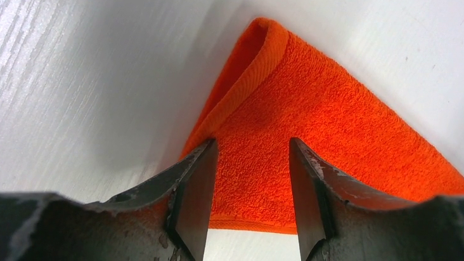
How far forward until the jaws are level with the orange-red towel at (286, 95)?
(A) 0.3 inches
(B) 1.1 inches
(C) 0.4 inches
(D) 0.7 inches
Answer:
(B)
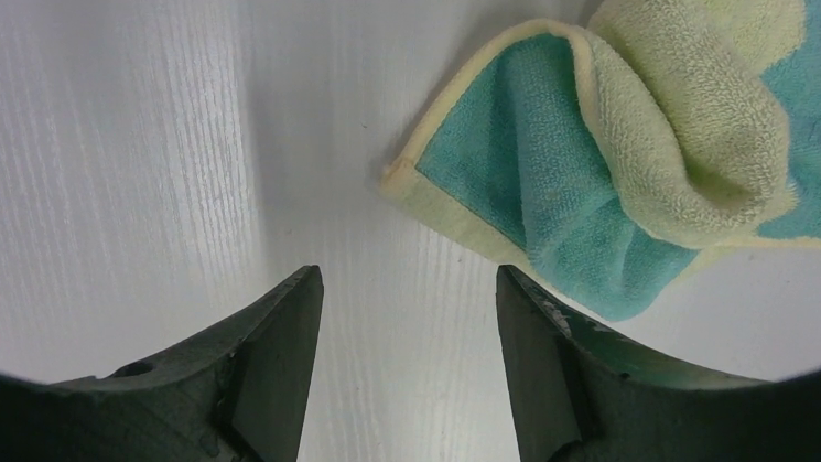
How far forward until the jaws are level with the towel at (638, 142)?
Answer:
1.1 inches
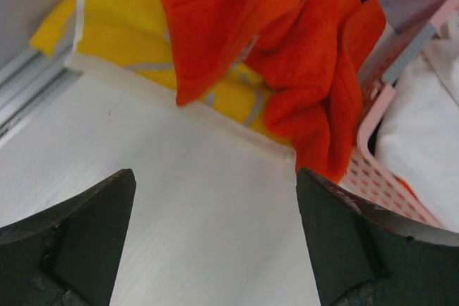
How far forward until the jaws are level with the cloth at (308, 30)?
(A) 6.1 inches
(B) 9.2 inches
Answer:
(A)
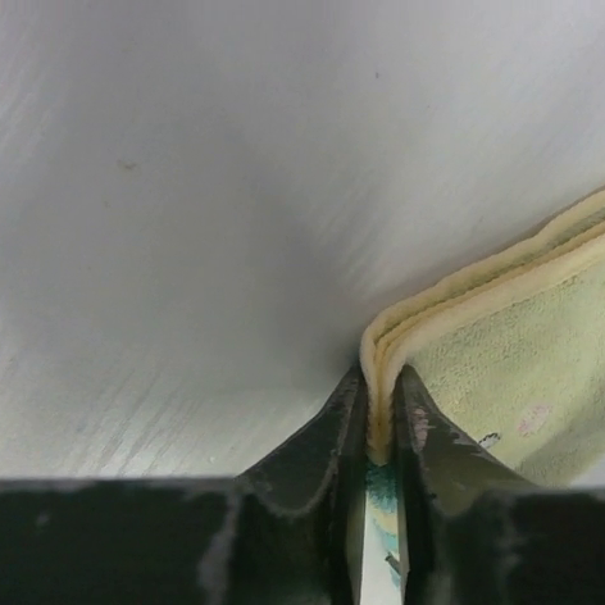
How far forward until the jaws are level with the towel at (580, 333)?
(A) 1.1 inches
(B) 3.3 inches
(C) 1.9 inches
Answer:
(A)
